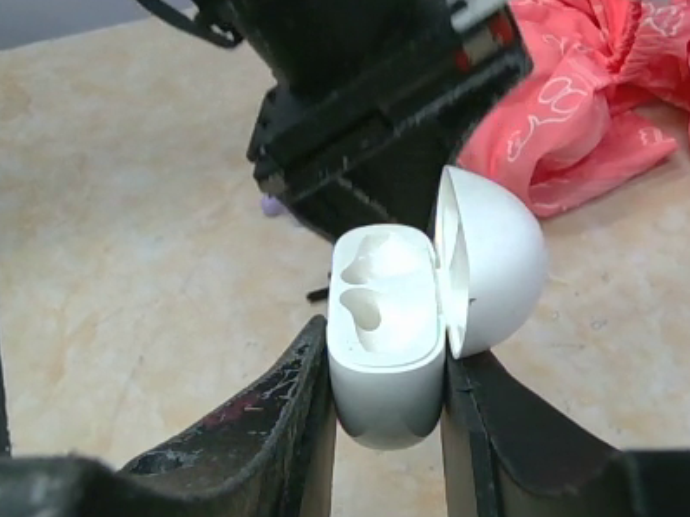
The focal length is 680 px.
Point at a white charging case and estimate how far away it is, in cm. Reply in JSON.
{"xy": [411, 299], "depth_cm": 11.9}
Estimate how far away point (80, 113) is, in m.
0.544
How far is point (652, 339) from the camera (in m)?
0.385
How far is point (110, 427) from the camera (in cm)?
34.6
